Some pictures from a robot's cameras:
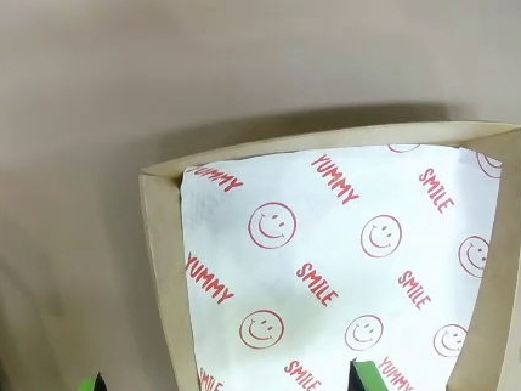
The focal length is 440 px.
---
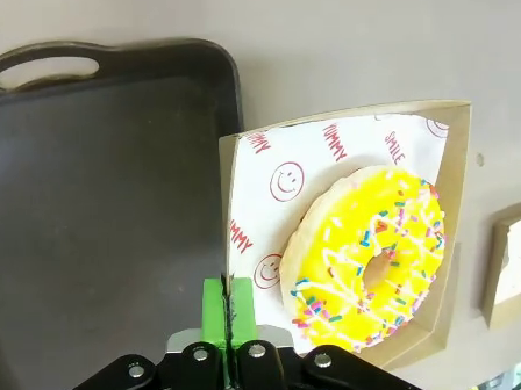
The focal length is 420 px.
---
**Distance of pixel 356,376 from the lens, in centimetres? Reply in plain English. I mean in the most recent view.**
Roughly 9.6 centimetres from the viewpoint.

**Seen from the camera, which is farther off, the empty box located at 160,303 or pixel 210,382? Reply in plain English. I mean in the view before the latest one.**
Pixel 210,382.

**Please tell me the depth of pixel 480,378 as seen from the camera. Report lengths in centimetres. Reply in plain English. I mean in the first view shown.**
17.7 centimetres from the camera.

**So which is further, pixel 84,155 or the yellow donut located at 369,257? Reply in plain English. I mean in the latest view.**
Pixel 84,155, I'd say.

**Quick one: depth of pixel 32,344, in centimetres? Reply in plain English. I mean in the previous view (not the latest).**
16.2 centimetres, roughly.

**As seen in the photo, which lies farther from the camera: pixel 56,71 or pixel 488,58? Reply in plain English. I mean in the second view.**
That's pixel 488,58.

